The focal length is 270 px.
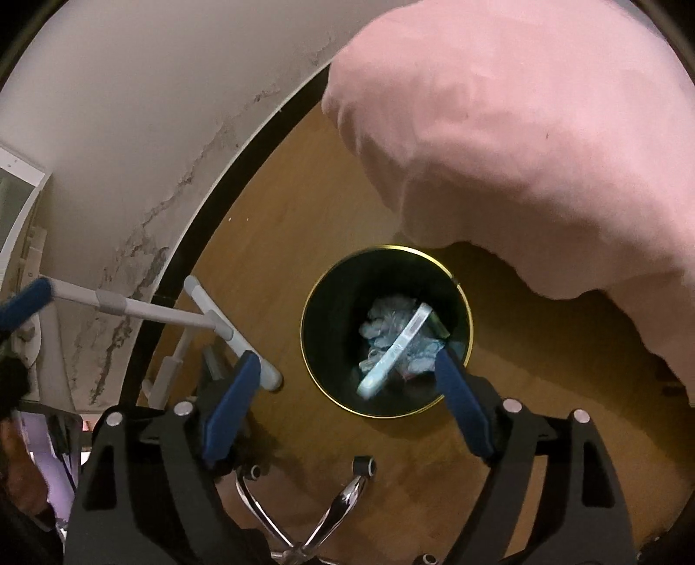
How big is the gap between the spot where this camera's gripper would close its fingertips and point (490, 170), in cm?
21.6

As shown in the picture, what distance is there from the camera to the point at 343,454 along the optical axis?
564 millimetres

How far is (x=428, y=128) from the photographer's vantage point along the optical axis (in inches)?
9.47

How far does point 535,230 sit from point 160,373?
95.0cm

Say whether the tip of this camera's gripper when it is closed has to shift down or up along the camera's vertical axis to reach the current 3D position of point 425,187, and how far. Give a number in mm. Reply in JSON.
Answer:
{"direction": "up", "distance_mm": 151}

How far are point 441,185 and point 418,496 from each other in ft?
2.169

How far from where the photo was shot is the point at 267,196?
2.701 feet

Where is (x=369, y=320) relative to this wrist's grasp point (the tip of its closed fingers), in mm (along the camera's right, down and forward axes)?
(42, 42, 449)

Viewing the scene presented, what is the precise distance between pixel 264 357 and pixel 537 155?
2.384ft

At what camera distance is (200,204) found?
798mm

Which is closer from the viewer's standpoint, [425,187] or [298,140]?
[425,187]

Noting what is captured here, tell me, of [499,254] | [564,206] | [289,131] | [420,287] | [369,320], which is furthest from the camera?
[289,131]

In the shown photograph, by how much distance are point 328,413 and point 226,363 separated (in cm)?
33.6

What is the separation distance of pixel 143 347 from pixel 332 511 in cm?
87.2

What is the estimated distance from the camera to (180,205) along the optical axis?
0.737 meters

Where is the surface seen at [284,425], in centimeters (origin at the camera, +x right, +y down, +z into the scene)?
(-17.3, 37.5, 62.8)

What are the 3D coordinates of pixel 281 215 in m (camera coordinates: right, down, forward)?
(-0.206, -0.212, 0.782)

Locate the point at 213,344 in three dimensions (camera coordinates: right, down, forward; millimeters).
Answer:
(-416, 184, 735)

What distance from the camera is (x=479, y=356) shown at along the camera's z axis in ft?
1.721

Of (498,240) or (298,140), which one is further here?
(298,140)

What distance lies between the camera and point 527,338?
493mm

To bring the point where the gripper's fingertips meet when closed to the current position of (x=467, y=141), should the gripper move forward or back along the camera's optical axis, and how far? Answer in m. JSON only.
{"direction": "forward", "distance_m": 0.089}

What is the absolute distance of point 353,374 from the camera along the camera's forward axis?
0.506 meters

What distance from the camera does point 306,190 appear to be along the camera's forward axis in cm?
77.4

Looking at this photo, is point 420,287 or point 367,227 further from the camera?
point 367,227

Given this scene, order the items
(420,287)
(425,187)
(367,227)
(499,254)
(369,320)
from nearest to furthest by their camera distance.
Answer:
(425,187)
(499,254)
(420,287)
(369,320)
(367,227)

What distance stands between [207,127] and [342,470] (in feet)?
3.475
